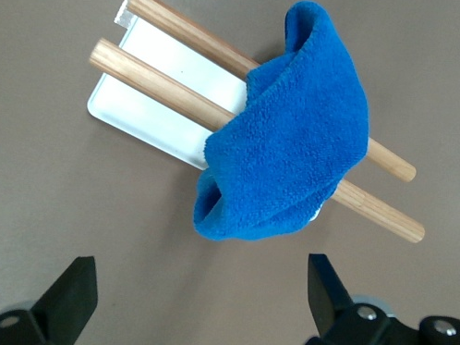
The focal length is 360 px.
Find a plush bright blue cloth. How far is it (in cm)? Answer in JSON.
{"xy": [280, 159], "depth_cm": 17.7}
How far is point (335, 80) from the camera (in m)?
0.201
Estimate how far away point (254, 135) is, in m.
0.176
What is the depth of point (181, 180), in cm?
32.5
